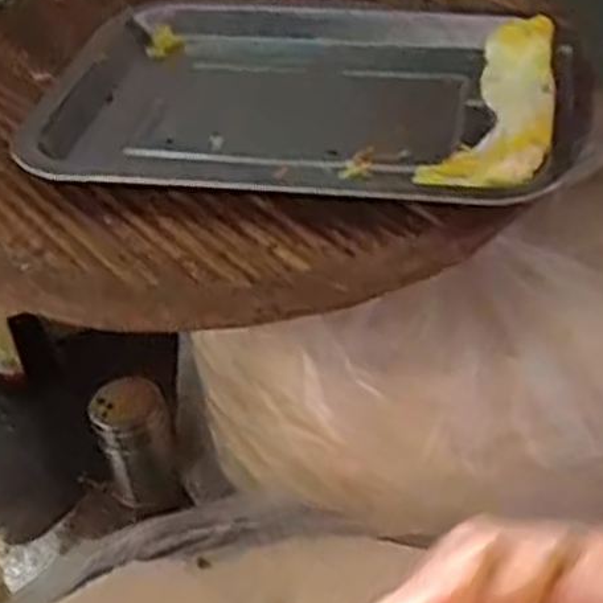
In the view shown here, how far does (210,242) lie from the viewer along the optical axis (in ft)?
1.397

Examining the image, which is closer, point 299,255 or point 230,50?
point 299,255

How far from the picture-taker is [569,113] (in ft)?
1.489

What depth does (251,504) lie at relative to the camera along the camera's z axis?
0.624 m

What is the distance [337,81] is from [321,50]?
0.024 m

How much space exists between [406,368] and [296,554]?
0.136m

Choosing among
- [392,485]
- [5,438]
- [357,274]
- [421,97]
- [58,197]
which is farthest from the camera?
[5,438]

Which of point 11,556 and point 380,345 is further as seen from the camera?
point 11,556

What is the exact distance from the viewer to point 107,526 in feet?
2.402

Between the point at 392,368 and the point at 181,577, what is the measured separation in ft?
0.610

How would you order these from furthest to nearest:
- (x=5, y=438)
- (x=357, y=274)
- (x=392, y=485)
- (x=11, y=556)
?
(x=5, y=438) → (x=11, y=556) → (x=392, y=485) → (x=357, y=274)

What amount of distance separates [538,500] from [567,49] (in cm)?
25.7

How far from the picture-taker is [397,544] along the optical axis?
59.3cm

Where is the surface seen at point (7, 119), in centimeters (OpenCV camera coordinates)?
(-15.3, -9.5, 52.2)

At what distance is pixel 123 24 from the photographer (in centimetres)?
54.9

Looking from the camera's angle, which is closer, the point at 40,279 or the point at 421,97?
the point at 40,279

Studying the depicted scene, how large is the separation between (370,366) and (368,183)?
144 mm

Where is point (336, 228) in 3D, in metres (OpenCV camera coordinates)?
(0.015, -0.032, 0.425)

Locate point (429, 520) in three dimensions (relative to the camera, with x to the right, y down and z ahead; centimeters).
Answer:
(7.7, 13.3, 59.0)

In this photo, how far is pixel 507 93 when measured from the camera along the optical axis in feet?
1.541

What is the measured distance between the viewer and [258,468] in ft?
2.146

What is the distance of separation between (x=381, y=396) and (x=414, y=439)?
33mm

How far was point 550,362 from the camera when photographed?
0.565 m
